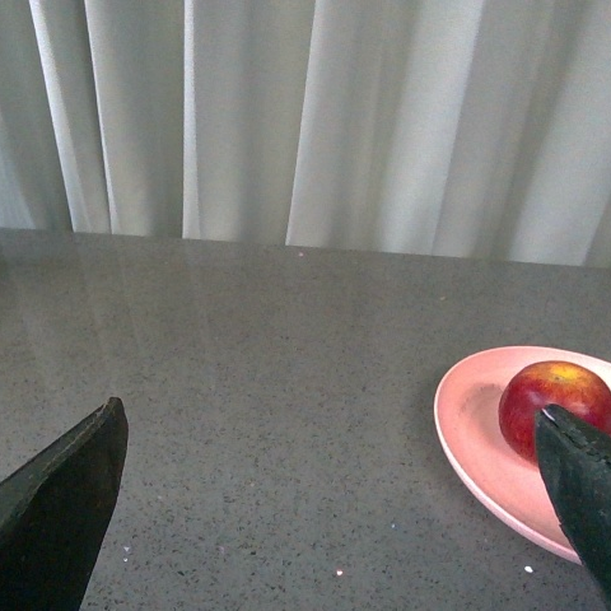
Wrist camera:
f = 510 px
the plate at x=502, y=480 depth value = 37.8 centimeters.
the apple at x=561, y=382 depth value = 36.8 centimeters.
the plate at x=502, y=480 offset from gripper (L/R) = Right by 15.8 centimeters.
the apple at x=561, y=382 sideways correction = Right by 19.8 centimeters.
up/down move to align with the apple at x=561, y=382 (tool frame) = Down by 15.9 centimeters.
